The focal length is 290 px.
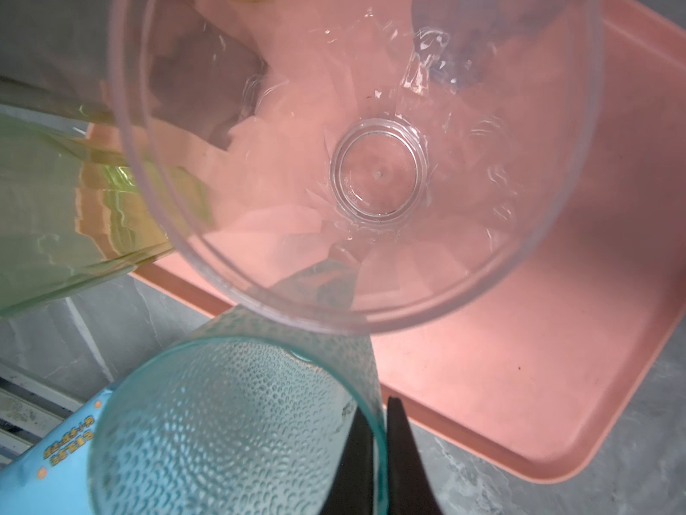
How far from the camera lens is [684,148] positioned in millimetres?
152

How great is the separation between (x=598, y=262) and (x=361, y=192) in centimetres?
16.1

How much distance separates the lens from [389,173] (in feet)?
0.599

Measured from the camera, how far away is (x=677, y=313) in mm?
160

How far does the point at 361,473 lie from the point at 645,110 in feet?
0.784

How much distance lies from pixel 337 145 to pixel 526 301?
15.8 centimetres

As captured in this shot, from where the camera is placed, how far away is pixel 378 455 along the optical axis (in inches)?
2.83

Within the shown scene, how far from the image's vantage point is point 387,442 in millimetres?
75

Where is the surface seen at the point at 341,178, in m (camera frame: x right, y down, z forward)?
(0.001, -0.048, 0.188)

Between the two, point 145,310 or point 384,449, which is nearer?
point 384,449

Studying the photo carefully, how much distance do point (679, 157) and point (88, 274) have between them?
328 mm

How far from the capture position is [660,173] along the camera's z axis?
0.157m

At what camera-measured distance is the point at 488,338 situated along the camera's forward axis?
189mm

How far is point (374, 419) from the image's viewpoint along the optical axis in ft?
0.248

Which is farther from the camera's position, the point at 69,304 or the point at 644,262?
the point at 69,304

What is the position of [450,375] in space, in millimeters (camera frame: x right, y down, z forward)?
(77, 78, 198)

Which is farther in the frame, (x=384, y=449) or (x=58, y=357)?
(x=58, y=357)

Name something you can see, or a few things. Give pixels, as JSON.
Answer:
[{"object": "teal tumbler", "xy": [223, 428]}]
